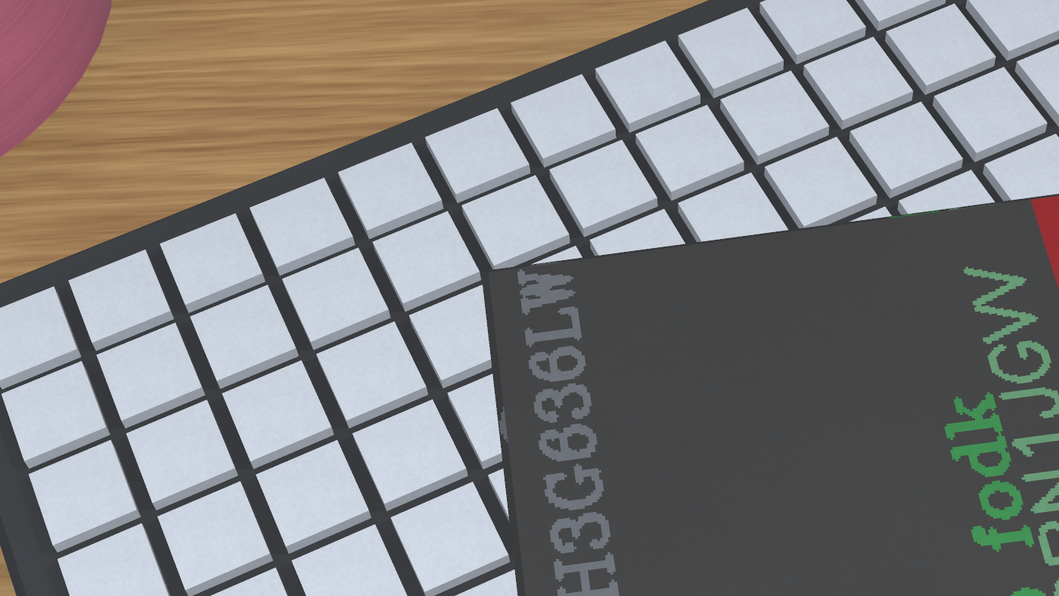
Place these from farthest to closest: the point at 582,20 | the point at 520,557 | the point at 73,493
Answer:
the point at 582,20 → the point at 73,493 → the point at 520,557

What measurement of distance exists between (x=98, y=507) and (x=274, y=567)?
3.5cm

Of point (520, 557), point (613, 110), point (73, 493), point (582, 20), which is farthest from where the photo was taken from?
point (582, 20)

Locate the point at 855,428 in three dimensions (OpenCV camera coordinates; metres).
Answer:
(0.033, 0.013, 0.191)

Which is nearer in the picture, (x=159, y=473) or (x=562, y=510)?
(x=562, y=510)

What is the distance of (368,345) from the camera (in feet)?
1.18

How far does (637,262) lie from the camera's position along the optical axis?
0.670 feet

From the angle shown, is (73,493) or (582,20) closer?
(73,493)

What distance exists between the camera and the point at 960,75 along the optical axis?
15.16 inches

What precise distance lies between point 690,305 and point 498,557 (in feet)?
0.47

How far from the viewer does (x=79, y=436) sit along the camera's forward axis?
0.35 metres

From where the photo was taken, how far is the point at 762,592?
18.3 centimetres

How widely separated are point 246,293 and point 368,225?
27 mm

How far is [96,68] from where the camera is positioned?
425mm

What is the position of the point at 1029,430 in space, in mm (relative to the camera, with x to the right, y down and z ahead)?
(50, 13, 190)

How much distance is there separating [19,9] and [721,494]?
0.25 metres

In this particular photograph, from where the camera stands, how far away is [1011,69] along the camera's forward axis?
15.23 inches

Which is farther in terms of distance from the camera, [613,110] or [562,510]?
[613,110]

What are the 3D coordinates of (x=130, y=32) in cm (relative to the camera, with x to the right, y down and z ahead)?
(-9.0, -6.0, 43.0)

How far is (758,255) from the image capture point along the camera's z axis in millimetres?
204

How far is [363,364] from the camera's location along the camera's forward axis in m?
0.36

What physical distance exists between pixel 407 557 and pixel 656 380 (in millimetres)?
152

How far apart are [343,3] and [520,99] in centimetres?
6.3
